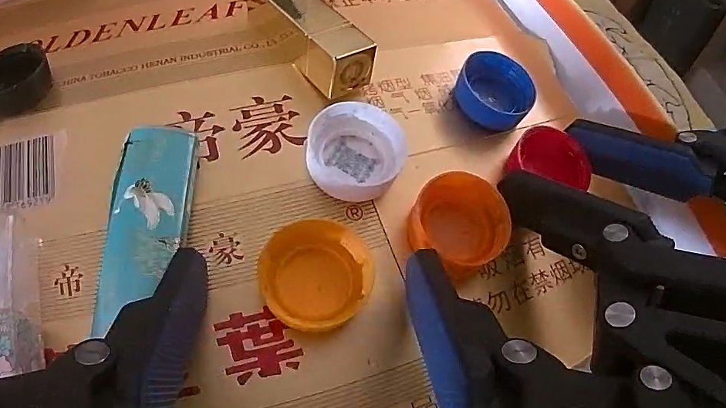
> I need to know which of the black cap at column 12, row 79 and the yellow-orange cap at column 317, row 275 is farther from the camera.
black cap
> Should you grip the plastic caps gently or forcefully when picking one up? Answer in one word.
Gently
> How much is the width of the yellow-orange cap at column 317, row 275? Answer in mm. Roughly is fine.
31
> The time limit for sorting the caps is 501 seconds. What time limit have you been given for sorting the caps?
The time limit for sorting the caps is 501 seconds.
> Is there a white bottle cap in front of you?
Yes, there is.
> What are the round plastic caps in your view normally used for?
They are normally used to close and seal bottles.
